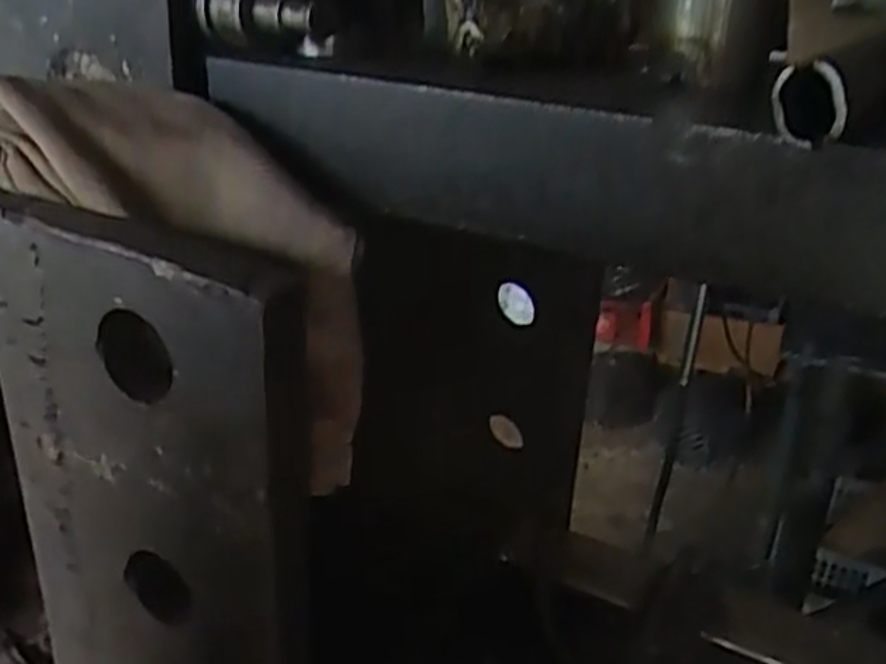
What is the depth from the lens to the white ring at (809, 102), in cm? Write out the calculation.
Opposite edges: (815, 60), (814, 145)
Real span across the view ~ 2.1 cm
Span in the image = sqrt((815 - 814)**2 + (145 - 60)**2) = 85 px
Focal length ~ 890 px
Depth = focal length * real span / span in the image = 890 * 2.1 / 85 = 22.0 cm
